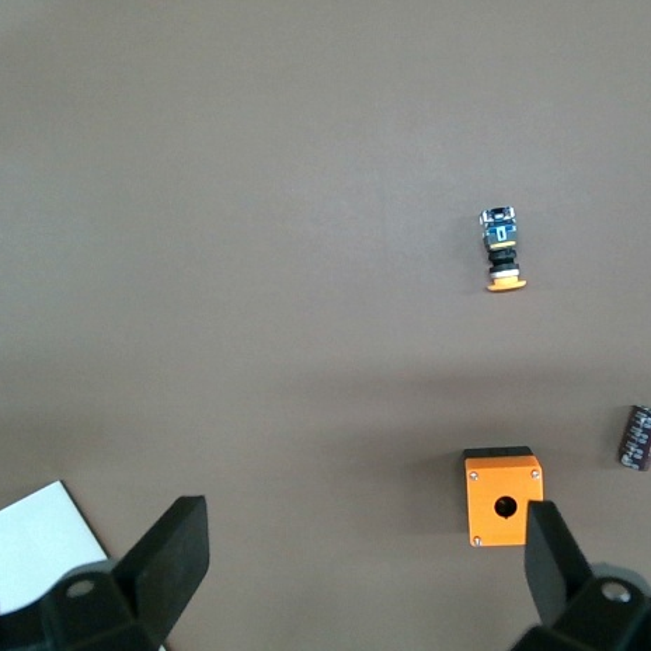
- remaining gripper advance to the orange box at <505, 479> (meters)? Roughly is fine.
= 0.34
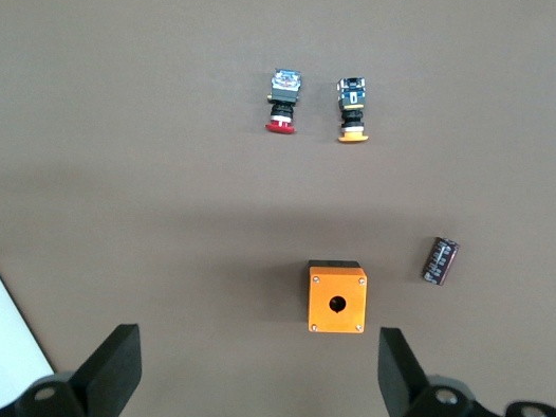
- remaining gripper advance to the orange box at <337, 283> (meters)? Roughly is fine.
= 0.35
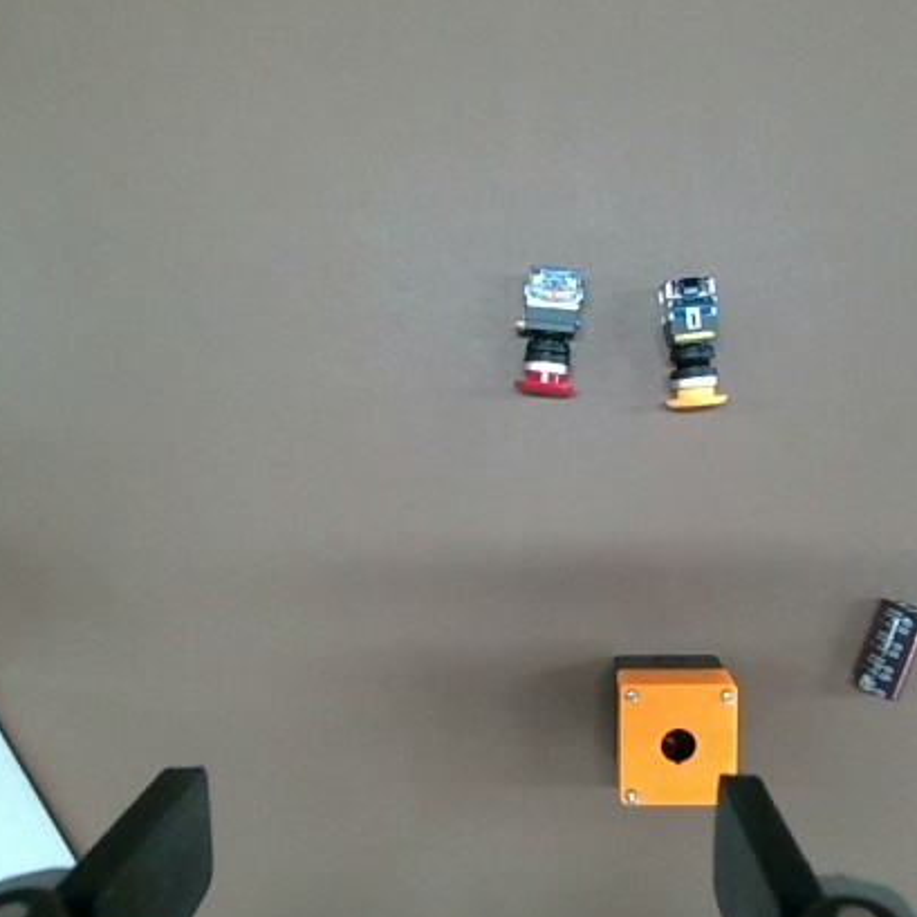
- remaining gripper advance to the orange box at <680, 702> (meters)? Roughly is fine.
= 0.36
